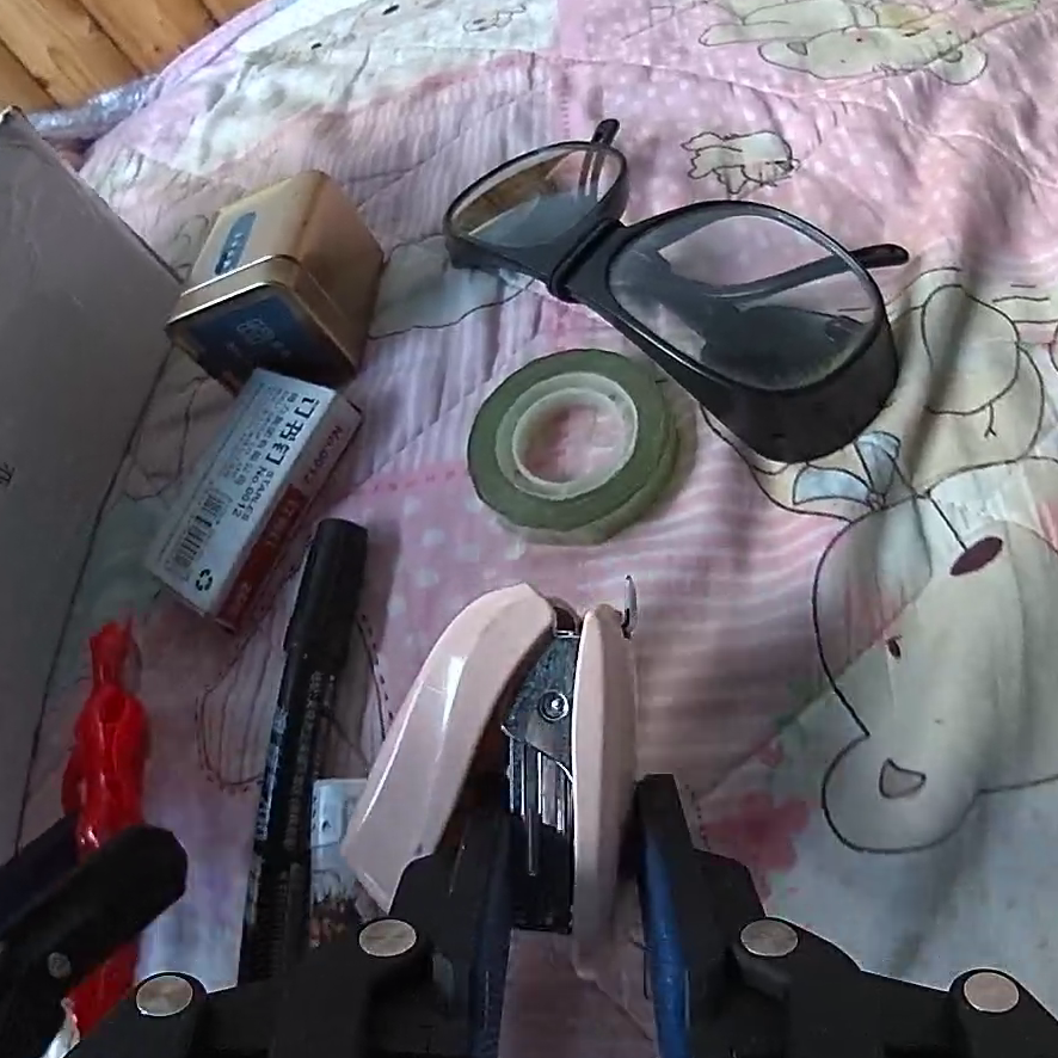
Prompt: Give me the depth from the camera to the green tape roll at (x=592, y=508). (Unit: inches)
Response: roughly 6.3 in

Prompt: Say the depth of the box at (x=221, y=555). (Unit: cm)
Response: roughly 17.7 cm

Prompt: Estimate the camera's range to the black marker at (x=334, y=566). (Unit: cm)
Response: roughly 17.0 cm

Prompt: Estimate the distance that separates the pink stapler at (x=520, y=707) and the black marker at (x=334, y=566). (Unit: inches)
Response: roughly 3.2 in

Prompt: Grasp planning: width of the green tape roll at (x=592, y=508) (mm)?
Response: roughly 48 mm

